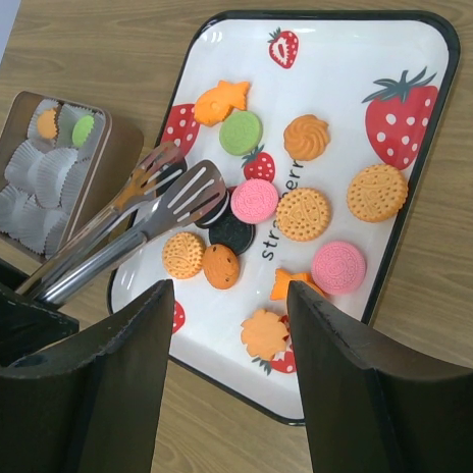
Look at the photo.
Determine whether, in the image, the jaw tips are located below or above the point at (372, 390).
above

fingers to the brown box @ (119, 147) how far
33.2 centimeters

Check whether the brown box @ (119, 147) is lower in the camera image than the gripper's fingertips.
nope

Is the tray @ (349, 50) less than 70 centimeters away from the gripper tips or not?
yep

